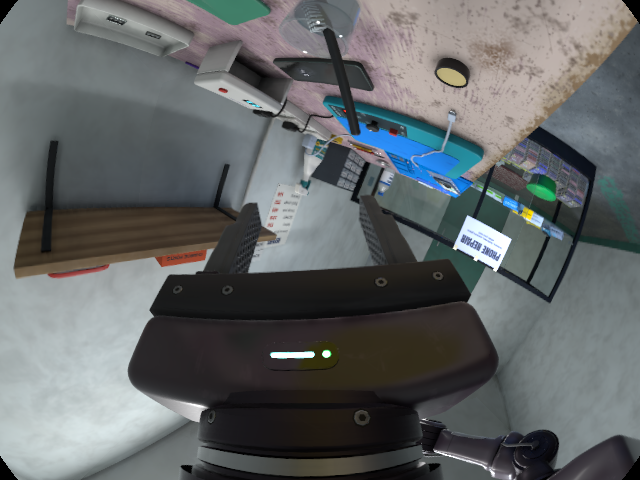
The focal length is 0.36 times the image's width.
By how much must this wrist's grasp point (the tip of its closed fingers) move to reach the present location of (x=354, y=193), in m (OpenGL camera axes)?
(0.234, 0.284, -1.332)

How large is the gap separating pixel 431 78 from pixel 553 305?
3.840m

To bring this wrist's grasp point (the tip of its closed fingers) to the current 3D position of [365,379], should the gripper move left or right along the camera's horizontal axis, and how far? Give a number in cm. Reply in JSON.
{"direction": "right", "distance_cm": 1.8}

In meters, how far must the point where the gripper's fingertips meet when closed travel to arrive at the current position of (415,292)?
0.109

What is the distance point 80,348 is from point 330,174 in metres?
1.168

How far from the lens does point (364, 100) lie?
364mm

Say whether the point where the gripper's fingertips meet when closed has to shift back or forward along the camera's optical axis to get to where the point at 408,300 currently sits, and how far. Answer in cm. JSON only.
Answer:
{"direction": "back", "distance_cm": 9.8}

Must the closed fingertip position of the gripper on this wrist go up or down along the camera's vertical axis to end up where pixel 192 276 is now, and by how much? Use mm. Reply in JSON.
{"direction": "down", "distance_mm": 34}

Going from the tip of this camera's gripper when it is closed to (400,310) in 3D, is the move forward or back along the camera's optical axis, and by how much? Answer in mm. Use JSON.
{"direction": "back", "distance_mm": 98}

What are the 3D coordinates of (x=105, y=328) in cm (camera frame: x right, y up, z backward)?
(-63.4, -26.2, -44.3)

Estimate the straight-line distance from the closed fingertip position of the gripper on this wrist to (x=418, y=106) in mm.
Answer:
276

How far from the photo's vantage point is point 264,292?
0.071 m

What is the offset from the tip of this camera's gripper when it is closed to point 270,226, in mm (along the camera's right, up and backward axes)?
(-207, 38, -832)

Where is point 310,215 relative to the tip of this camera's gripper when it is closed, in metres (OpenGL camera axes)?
(-0.045, 0.114, -1.111)

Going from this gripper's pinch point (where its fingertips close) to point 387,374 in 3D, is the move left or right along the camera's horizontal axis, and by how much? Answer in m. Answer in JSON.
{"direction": "right", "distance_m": 0.023}

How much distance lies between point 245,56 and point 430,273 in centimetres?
43.0

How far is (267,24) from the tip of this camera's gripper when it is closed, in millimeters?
245

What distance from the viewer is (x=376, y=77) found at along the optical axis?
10.19 inches

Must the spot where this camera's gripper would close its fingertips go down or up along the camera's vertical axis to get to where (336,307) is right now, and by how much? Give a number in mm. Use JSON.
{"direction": "down", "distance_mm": 40}

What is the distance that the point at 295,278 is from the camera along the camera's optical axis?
7.6 centimetres
